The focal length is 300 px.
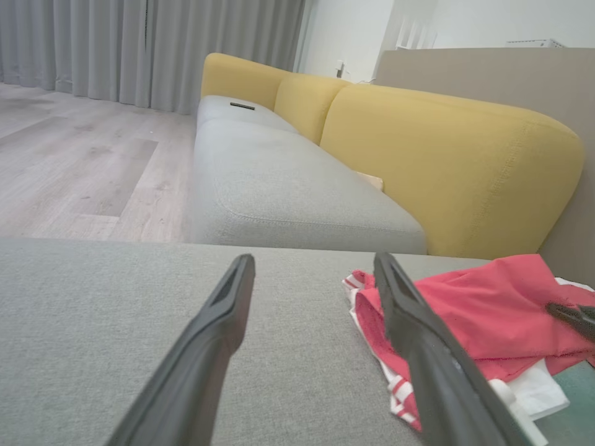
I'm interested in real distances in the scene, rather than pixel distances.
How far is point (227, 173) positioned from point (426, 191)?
55.6 cm

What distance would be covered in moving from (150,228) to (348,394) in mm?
1053

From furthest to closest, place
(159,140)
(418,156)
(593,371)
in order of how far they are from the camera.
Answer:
(159,140) → (418,156) → (593,371)

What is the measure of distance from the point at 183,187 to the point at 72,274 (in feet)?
4.303

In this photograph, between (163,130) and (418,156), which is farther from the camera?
(163,130)

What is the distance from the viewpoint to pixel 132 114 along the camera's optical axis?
2805 millimetres

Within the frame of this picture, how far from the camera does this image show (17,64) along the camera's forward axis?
9.397 feet

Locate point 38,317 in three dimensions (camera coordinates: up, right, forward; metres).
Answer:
(-0.075, -0.205, 0.238)

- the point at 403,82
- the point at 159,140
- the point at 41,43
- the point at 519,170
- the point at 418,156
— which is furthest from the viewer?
the point at 41,43

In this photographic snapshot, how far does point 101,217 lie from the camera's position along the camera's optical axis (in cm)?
110.1

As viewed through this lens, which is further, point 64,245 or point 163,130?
point 163,130

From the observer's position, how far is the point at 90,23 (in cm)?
286.9

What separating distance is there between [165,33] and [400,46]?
2.468 meters

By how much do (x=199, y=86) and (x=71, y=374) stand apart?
143.95 inches

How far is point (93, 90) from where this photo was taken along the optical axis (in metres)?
3.107

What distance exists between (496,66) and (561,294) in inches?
42.14

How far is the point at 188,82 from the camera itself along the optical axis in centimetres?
332.2

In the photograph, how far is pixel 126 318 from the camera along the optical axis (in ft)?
0.835

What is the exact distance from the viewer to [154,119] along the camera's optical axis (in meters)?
2.883

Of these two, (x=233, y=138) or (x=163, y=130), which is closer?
(x=233, y=138)

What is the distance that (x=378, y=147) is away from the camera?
1.137 meters

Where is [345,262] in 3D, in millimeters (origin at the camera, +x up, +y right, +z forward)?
(-58, 70, 437)

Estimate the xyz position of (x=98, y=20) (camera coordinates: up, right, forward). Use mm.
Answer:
(1899, -1854, 2886)
